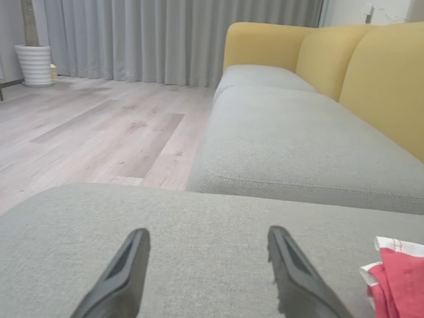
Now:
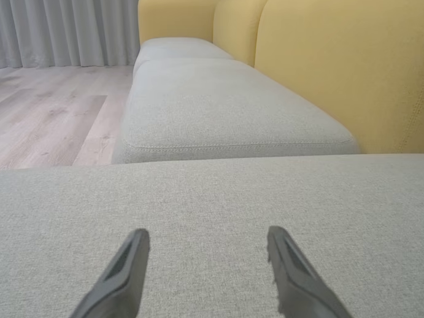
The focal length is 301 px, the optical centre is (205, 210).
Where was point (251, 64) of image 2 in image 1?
[336, 99]
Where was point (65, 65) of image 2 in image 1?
[150, 82]
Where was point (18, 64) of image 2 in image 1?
[110, 76]
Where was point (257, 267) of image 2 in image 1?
out of view
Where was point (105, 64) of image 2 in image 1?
[187, 84]
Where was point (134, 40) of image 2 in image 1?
[217, 64]
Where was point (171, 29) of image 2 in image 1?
[255, 57]
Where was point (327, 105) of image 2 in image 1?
[423, 155]
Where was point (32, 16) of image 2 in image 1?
[129, 35]
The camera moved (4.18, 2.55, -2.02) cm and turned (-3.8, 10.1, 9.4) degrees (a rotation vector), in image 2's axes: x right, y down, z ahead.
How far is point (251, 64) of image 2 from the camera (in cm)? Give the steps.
In image 1: (336, 99)
Lens distortion: small
Corrected for the turn = (336, 99) rotated by (3.8, -10.1, -9.4) degrees = (259, 67)
Parallax in x = 259 - 251 = 8 px, too small to triangulate
Depth ≈ 157.9 cm
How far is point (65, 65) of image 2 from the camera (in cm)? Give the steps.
In image 1: (150, 82)
Lens distortion: small
Corrected for the turn = (150, 82) rotated by (3.8, -10.1, -9.4) degrees = (66, 66)
Parallax in x = 66 - 65 = 1 px, too small to triangulate
Depth ≈ 335.1 cm
